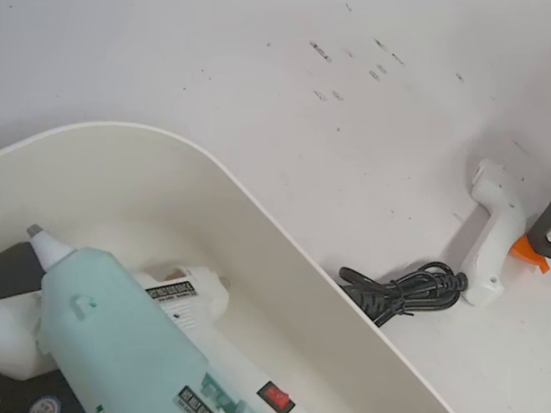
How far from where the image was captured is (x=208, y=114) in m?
0.381

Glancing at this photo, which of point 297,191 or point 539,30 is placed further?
point 539,30

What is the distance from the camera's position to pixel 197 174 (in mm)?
267

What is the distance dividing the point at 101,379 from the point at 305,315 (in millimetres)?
92

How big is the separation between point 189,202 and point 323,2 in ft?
0.797

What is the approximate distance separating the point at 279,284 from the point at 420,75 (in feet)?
0.809

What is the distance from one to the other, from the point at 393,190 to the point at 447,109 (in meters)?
0.097

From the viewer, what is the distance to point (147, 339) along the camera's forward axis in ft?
0.699

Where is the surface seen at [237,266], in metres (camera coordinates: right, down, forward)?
(-0.015, 0.028, 0.286)

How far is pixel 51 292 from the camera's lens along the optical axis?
0.213 metres

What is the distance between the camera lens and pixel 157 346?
0.214 meters

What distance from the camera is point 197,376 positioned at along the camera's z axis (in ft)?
0.716

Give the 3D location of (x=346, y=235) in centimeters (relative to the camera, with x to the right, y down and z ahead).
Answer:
(4.8, 1.8, 34.9)

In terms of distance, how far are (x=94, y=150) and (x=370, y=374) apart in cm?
15.0

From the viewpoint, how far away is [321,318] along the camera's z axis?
0.255 metres

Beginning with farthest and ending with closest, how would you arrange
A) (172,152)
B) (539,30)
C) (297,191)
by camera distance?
(539,30) > (297,191) > (172,152)

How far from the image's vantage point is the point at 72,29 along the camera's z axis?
0.391 m

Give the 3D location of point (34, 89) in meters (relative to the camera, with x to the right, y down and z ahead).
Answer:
(-0.130, -0.062, 0.365)

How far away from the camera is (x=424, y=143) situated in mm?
401

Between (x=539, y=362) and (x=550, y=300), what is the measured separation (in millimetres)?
45

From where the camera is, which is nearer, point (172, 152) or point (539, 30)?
point (172, 152)

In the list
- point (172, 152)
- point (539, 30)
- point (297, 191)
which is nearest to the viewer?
point (172, 152)
